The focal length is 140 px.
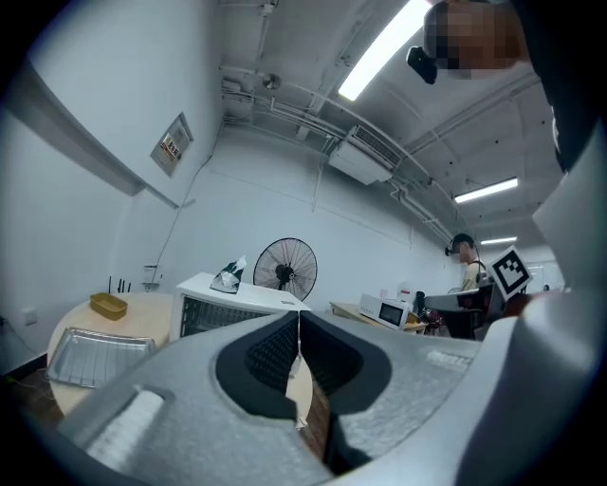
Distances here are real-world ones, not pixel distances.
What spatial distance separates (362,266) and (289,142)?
2505 millimetres

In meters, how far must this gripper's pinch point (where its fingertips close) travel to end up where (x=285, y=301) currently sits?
0.424

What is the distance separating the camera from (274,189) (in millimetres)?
2069

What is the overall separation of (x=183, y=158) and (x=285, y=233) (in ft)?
5.392

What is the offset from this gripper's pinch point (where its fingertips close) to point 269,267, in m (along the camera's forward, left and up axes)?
(1.314, 0.310, -0.208)

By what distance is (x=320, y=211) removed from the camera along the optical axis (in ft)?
7.404

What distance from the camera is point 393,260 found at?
8.730ft

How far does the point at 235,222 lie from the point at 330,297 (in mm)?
1787

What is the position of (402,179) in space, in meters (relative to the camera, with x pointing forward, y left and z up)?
(2.198, -1.897, 1.136)

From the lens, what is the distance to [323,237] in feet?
7.278

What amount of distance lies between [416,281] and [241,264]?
4.012 metres

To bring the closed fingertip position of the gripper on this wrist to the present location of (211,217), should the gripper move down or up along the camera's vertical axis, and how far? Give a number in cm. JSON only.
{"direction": "up", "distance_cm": 36.9}

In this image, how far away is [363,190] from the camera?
260.4 centimetres

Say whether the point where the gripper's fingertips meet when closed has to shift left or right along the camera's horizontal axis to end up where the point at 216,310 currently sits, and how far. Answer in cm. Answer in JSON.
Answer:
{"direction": "left", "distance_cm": 37.5}

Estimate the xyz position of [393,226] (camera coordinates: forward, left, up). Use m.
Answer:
(2.775, -2.017, 0.324)

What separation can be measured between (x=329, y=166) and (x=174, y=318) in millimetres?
2778

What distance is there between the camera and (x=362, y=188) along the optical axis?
260.4 centimetres

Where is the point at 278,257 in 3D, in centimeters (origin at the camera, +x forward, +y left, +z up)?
(146.3, 22.0, -16.9)

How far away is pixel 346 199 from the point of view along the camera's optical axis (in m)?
2.450

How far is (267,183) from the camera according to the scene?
6.713ft

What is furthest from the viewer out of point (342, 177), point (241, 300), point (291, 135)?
point (342, 177)

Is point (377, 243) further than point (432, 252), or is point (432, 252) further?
point (432, 252)

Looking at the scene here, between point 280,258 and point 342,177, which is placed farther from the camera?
point 342,177

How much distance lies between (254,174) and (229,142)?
726 millimetres

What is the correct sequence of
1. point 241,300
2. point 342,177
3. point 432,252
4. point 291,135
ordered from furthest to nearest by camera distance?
1. point 432,252
2. point 342,177
3. point 291,135
4. point 241,300

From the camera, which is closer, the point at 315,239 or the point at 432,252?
the point at 315,239

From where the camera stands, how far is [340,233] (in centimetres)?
233.0
